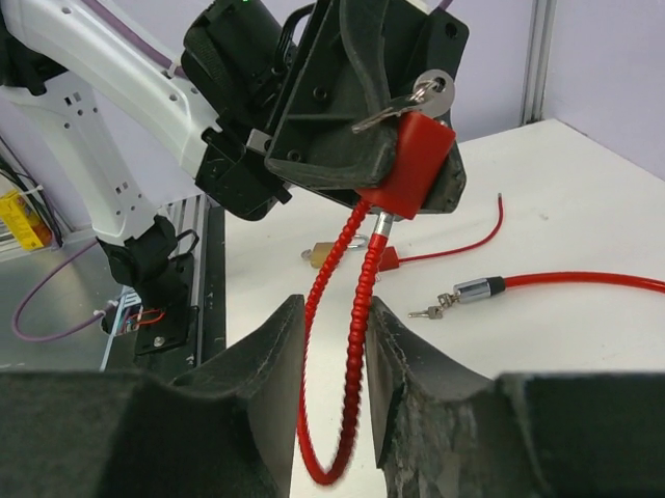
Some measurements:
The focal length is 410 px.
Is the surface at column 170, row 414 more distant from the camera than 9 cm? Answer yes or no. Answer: No.
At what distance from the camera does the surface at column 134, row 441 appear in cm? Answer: 3.3
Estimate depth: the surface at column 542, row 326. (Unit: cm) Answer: 46.8
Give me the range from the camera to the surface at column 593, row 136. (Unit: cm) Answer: 74.5
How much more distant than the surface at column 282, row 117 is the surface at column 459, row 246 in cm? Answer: 41.7
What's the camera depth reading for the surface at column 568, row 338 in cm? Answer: 45.0
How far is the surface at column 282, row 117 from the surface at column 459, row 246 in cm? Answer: 46.7
